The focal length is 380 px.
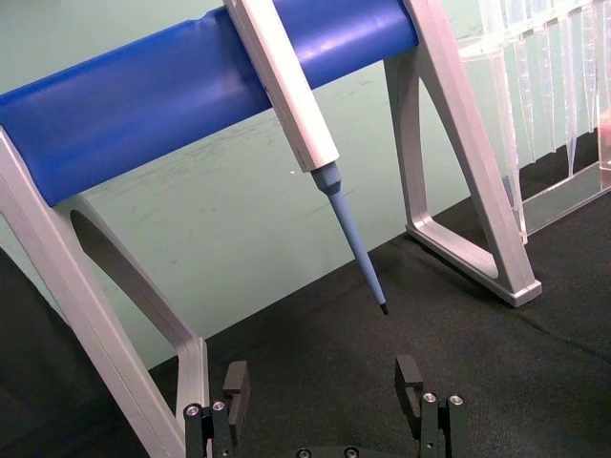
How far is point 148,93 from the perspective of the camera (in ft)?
0.749

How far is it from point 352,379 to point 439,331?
7.9cm

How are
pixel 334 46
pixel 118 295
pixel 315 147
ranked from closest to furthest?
pixel 315 147
pixel 334 46
pixel 118 295

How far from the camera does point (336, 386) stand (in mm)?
291

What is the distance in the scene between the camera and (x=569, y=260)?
311mm

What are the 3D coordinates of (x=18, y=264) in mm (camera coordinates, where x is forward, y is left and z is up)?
(557, 431, -62)

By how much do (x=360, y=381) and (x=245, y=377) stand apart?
0.482ft

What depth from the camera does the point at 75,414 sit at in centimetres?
38.6

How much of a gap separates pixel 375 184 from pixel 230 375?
2.161 ft

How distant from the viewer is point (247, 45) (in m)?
0.213

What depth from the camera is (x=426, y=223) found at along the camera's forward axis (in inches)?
16.30

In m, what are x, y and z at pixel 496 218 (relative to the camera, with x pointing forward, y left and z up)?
(0.275, -0.140, 0.003)

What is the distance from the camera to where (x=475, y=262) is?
1.092ft

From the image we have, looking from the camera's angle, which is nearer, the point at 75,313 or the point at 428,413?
the point at 428,413

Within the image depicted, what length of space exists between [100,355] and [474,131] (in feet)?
0.942

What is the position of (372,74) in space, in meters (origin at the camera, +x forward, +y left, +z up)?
(0.699, -0.123, 0.277)

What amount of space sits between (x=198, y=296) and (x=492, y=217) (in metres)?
0.569

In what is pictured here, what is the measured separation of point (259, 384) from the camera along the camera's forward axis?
32.4 centimetres

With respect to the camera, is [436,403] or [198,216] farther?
[198,216]

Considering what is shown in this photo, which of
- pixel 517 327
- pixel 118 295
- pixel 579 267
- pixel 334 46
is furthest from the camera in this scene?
pixel 118 295

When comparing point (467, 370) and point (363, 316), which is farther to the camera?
point (363, 316)

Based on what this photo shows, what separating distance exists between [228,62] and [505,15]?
9.03 inches

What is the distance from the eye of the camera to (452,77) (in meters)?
0.254
